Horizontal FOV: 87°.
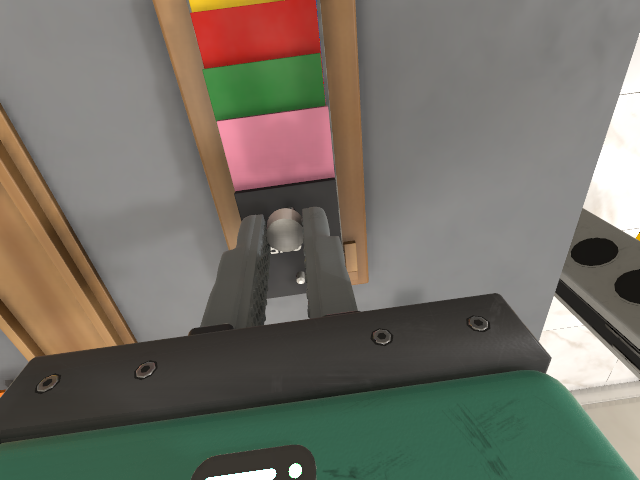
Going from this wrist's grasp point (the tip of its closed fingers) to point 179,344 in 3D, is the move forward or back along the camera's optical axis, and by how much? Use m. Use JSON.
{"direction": "back", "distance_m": 0.088}

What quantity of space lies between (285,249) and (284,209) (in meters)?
0.019

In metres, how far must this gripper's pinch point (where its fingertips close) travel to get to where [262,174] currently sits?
0.036

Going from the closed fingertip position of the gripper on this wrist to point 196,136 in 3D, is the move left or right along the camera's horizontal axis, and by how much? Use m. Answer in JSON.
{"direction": "left", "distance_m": 0.052}

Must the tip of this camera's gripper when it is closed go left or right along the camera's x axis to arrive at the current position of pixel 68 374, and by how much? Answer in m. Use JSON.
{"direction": "left", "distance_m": 0.038}

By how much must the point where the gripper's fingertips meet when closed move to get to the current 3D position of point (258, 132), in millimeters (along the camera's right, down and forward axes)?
(-14, -48, 4)

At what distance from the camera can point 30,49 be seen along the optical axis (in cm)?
17.1

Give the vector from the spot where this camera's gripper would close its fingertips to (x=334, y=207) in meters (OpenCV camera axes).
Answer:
(0.025, -0.013, 0.024)

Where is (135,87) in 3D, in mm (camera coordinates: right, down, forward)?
(-101, -83, 183)

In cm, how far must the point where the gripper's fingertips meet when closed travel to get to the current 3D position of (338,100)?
7.7

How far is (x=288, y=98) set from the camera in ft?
0.537

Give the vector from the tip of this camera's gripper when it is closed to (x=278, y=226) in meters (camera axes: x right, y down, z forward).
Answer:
(-0.002, -0.001, -0.011)

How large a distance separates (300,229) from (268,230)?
0.048 feet

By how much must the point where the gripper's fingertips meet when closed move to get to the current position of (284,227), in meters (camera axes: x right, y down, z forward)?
(0.000, 0.000, -0.011)

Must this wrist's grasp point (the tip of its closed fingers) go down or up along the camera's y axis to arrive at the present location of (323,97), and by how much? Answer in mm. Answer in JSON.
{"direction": "up", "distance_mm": 64}

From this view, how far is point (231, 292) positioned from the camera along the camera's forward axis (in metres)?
0.109

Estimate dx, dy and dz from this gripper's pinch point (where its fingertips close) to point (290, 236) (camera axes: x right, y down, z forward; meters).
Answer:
(0.003, 0.004, -0.008)

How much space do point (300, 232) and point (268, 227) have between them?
15mm

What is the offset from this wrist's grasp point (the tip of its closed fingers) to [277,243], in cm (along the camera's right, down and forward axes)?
(-0.3, 0.7, -0.7)

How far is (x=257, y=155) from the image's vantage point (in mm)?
174
